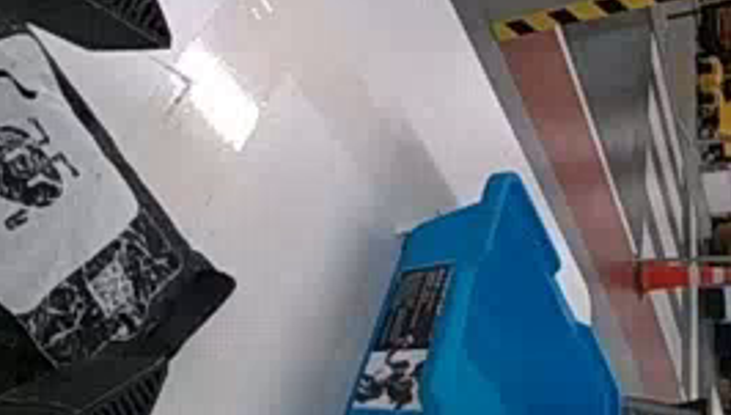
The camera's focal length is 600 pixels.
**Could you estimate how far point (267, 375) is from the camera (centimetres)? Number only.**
29.0

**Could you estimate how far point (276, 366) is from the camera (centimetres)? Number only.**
29.5

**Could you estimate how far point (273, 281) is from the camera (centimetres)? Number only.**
30.3

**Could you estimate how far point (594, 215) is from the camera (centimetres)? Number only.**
379.3

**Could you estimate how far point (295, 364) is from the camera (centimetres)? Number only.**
30.5

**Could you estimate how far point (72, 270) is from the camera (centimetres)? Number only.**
18.0

